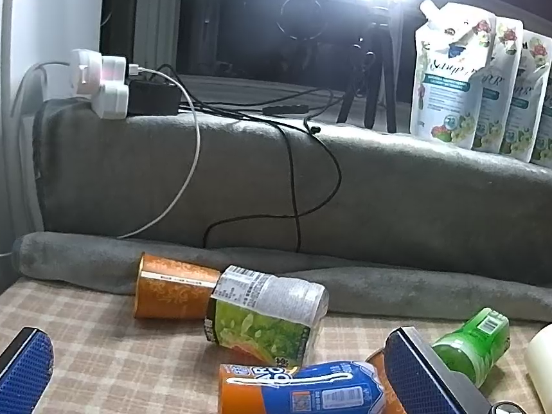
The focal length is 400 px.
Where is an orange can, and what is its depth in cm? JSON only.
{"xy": [167, 295], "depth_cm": 37.5}
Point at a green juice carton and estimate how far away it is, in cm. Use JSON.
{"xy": [266, 314], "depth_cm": 32.4}
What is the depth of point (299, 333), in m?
0.31
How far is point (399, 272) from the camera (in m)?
0.43
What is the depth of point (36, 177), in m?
0.46
